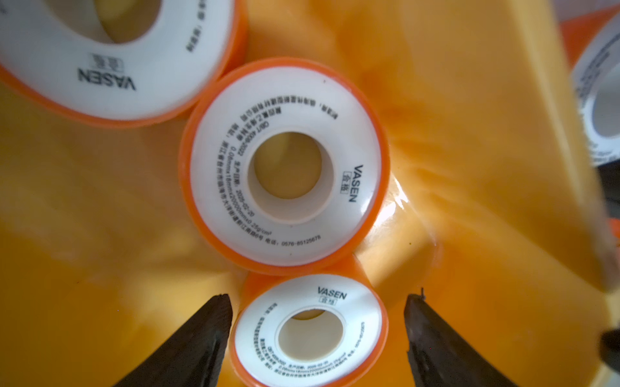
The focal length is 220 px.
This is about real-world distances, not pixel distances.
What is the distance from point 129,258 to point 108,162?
0.131 feet

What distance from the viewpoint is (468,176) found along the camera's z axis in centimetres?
7.2

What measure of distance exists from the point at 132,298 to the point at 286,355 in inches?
2.89

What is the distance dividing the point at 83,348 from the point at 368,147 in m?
0.125

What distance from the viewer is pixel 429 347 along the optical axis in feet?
0.253

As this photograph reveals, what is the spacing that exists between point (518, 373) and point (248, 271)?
12.2cm

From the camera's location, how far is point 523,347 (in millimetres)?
89

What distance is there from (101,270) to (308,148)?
10.2cm

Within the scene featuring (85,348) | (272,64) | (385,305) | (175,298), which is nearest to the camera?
(272,64)

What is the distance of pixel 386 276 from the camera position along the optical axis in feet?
0.401

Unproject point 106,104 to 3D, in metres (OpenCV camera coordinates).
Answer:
(-0.057, -0.023, 0.061)

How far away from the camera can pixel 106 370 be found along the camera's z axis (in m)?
0.085

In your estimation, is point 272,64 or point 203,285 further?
point 203,285

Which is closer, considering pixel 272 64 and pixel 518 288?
pixel 272 64

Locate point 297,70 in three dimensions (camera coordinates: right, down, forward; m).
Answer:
(-0.004, -0.034, 0.062)

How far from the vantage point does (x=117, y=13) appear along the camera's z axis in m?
0.070

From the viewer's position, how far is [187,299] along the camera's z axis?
0.355ft

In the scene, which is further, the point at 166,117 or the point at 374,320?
the point at 374,320

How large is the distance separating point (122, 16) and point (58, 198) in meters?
0.069

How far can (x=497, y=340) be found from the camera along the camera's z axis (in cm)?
9.7

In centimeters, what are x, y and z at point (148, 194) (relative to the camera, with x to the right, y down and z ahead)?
(-6.7, 0.0, 9.1)

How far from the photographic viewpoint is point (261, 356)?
0.098m

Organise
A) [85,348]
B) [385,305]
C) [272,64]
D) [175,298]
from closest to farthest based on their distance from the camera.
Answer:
[272,64] → [85,348] → [175,298] → [385,305]
